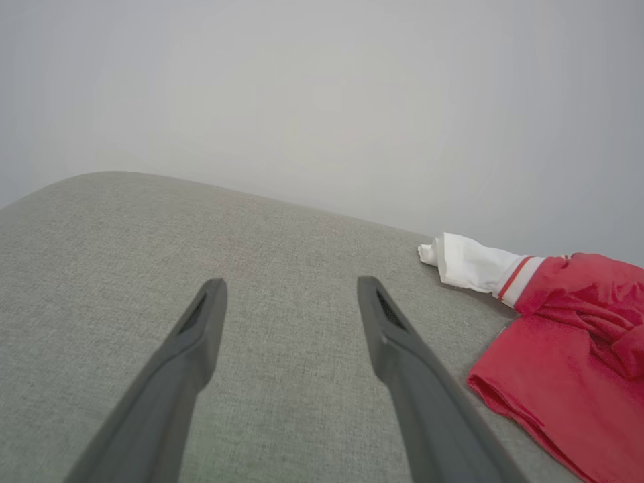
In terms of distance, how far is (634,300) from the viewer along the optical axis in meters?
0.286

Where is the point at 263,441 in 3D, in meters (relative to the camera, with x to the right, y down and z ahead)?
(-0.030, 0.104, 0.172)

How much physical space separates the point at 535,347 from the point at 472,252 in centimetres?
9.0

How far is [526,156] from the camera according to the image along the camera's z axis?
20.53 inches

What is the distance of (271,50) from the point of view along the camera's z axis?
44.6 centimetres

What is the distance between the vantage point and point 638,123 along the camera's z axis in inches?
19.44

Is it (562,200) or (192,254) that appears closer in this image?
(192,254)

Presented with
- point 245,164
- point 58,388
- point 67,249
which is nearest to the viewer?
point 58,388

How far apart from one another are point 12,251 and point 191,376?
28.8cm

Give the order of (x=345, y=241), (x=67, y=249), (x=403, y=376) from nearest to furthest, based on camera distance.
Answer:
(x=403, y=376)
(x=67, y=249)
(x=345, y=241)

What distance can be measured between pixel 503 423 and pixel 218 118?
498 mm

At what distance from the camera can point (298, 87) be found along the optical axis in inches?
18.57

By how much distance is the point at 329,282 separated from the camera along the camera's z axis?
0.286 m

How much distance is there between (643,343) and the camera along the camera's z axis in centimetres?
25.3

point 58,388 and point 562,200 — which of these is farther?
point 562,200

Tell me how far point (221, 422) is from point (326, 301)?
0.118 meters

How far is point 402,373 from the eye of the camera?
0.075 meters

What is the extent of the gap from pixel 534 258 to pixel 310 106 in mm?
350

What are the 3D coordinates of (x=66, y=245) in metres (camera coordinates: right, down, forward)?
(-0.220, 0.004, 0.266)

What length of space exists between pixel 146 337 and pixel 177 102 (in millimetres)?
408

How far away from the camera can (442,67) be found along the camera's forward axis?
1.498 ft

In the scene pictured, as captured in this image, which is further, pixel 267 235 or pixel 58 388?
pixel 267 235

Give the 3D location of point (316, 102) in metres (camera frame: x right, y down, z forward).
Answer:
(-0.009, -0.204, 0.483)
